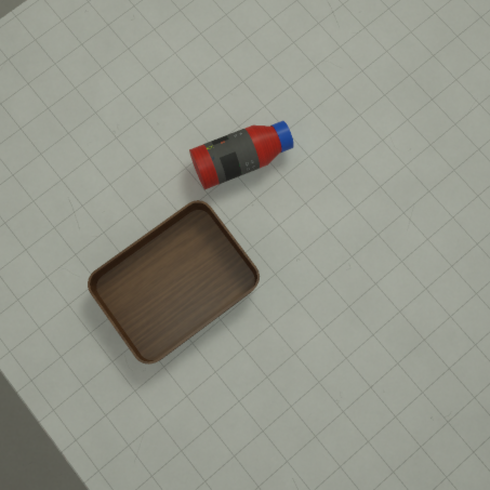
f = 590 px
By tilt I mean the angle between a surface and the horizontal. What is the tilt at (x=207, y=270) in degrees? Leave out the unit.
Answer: 0
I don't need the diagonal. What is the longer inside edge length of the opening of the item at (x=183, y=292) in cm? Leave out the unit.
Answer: 14
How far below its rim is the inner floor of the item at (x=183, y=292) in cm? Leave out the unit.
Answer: 3
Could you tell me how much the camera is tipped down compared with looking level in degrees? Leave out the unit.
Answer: 81
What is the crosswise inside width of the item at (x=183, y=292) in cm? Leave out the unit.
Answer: 10
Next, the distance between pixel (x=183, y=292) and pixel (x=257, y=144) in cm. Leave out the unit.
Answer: 17
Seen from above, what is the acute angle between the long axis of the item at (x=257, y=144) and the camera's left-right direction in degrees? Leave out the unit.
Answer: 23
